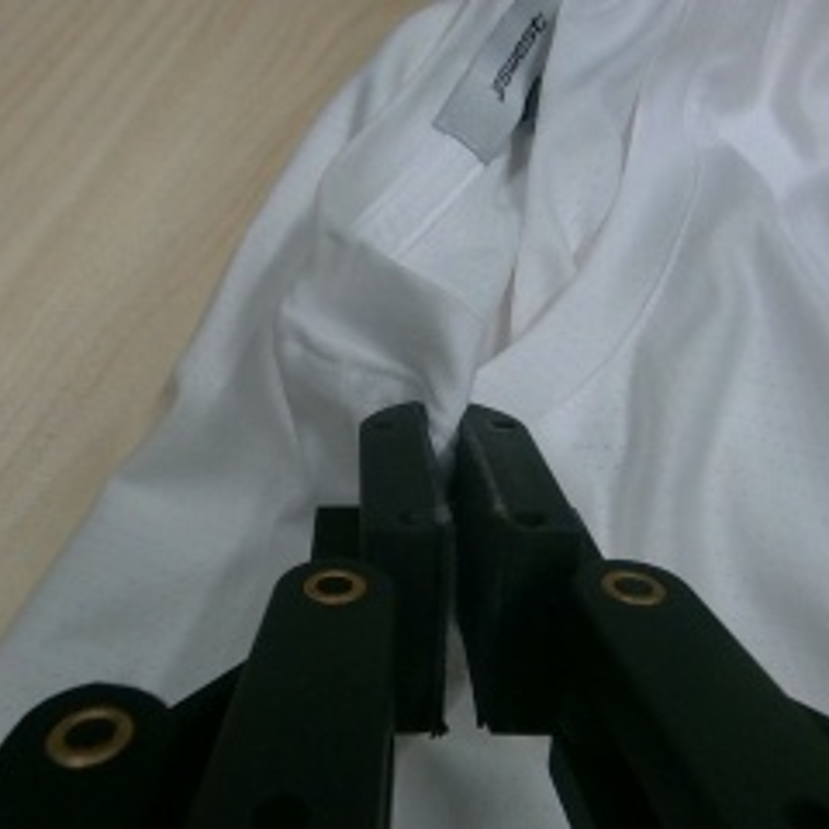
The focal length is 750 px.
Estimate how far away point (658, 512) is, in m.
0.13
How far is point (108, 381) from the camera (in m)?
0.14
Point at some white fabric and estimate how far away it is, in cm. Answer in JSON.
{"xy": [758, 271], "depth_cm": 16.6}
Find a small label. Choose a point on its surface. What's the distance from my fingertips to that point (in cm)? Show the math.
Where the fingertips would meet: pixel (433, 464), depth ≈ 11.4 cm
Small label: pixel (485, 112), depth ≈ 16.5 cm
Ahead = object depth - fingertip depth = 16.5 - 11.4 = 5.1 cm
Right of the fingertips ≈ 1.6 cm
Down from the fingertips ≈ -7.4 cm
Total distance = √(ahead² + right² + down²) = √(5.1² + 1.6² + (-7.4)²) = 9.1 cm
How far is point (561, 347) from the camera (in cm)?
14.5
